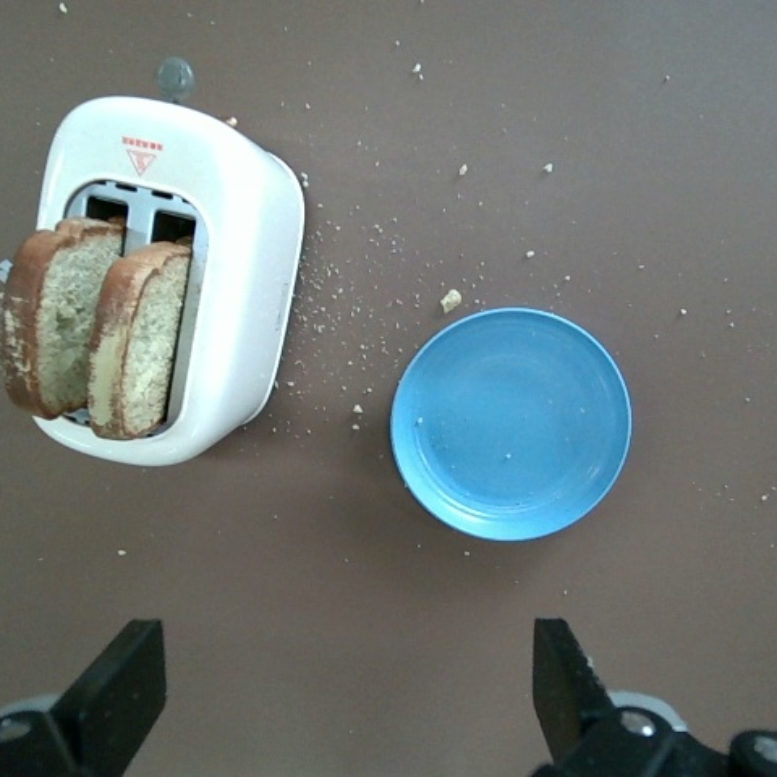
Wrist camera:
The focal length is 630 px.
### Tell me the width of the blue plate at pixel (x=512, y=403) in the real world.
7.7 inches.

